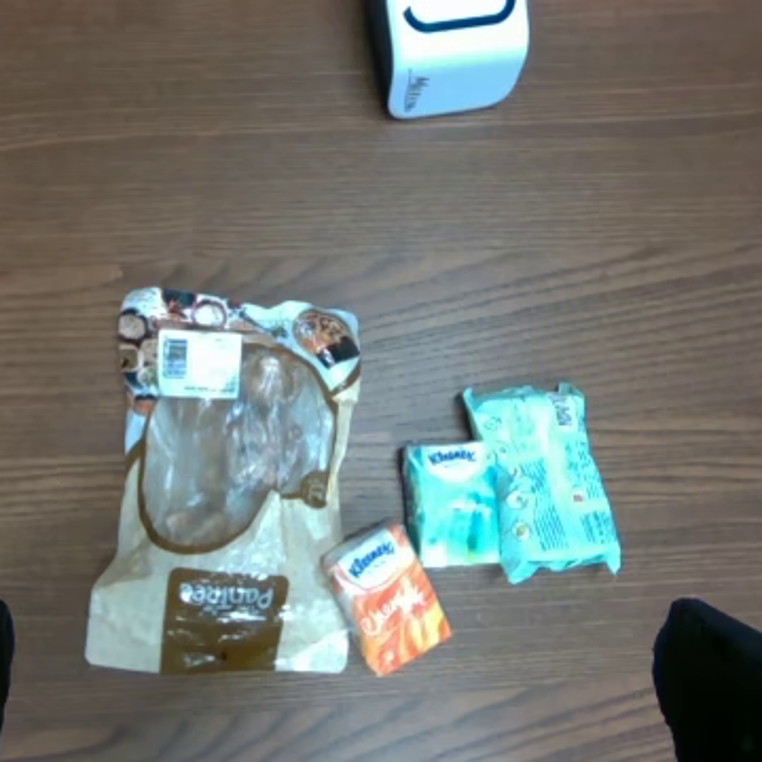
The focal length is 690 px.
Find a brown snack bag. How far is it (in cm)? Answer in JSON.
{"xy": [212, 602], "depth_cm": 39.6}
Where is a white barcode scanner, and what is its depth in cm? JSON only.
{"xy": [451, 43], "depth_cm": 42.0}
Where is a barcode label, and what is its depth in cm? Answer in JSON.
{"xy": [197, 352], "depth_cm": 41.0}
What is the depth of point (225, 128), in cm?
46.7
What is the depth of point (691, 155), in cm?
49.0
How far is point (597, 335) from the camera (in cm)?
46.6
